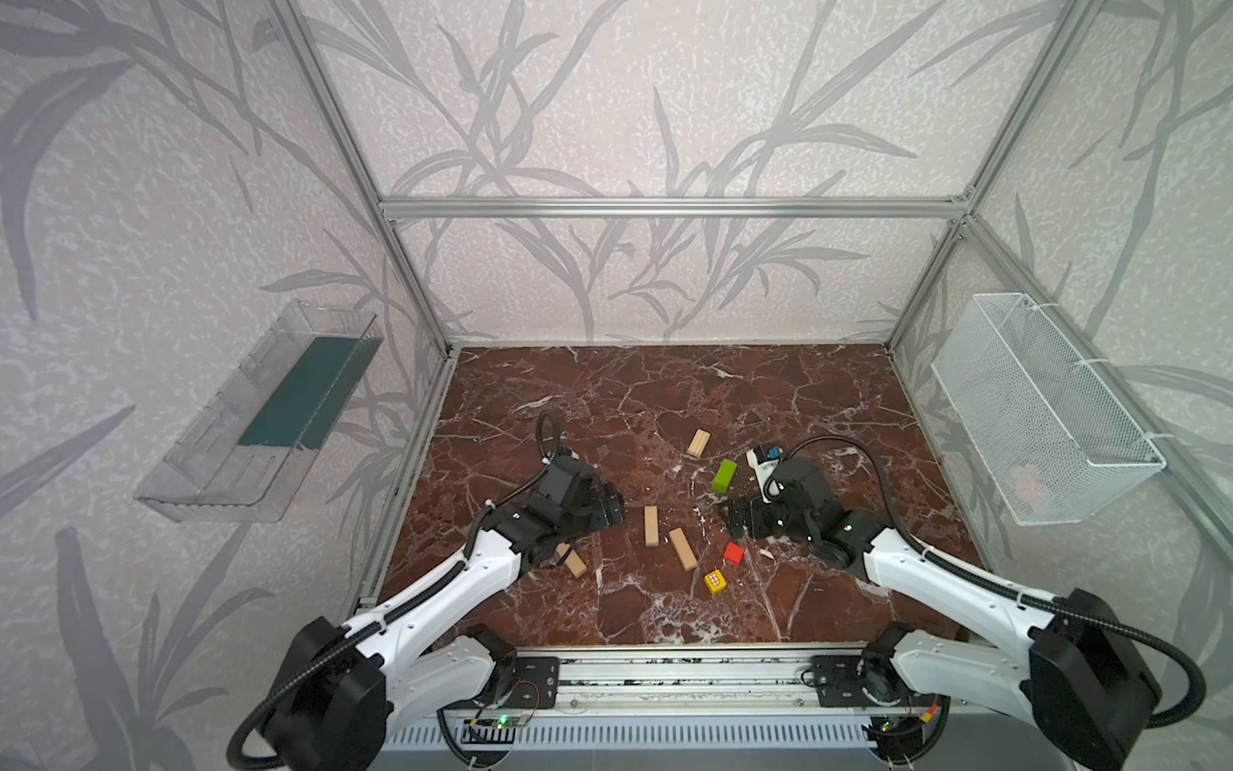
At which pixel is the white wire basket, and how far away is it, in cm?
(1031, 444), 80.8 cm
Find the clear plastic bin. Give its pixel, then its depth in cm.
(239, 455), 64.8 cm
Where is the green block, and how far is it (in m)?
(724, 473), 0.978 m
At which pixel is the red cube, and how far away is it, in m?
(734, 552), 0.887 m
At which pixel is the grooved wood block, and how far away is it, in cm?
(701, 437), 104.6 cm
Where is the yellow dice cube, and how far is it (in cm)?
(715, 581), 84.0 cm
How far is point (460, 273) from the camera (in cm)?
110.8
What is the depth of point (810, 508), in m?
0.651
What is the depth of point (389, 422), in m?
1.048
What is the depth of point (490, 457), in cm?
102.9
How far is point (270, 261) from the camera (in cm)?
72.0
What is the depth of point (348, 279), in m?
0.909
